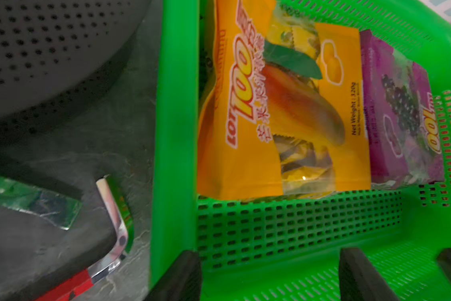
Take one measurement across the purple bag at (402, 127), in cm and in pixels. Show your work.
Actual span ≈ 13.5 cm
Endpoints: (394, 49), (408, 185)
Apparent span = √((408 − 394)² + (185 − 49)²) = 137 px
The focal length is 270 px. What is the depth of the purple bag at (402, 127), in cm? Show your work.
Distance = focal length × actual span / apparent span = 270 × 13.5 / 137 = 26.6 cm
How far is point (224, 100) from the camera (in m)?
0.150
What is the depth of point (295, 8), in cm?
22.8
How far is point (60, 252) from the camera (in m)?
0.153
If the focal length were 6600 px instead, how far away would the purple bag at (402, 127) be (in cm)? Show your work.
Distance = focal length × actual span / apparent span = 6600 × 13.5 / 137 = 650.4 cm
